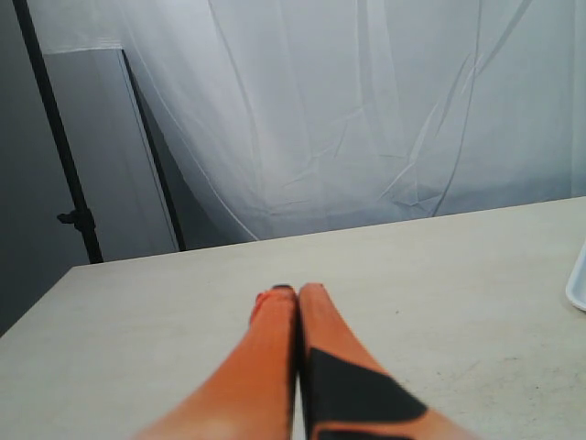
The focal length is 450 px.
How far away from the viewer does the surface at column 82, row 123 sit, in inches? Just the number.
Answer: 31.5
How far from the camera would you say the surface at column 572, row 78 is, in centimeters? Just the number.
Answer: 66.3
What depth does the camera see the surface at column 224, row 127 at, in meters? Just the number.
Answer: 0.725
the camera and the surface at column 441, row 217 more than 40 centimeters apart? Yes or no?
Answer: yes
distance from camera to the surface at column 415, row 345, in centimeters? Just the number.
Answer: 45.4
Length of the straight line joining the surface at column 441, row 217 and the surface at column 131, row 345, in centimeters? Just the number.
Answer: 47.4
